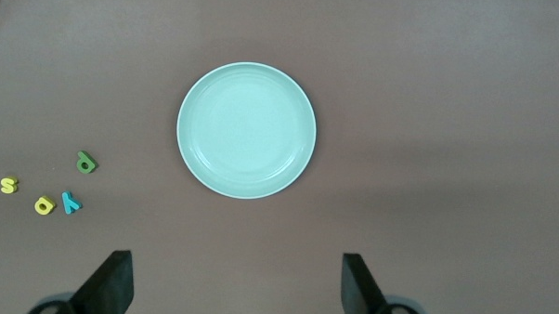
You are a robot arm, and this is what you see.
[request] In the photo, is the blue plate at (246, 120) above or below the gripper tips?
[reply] above
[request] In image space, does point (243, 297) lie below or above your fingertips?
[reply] below
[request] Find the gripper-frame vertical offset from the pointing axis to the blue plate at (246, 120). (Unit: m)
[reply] up 0.032 metres
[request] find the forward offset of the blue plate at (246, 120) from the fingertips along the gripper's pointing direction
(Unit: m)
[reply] about 0.369 metres
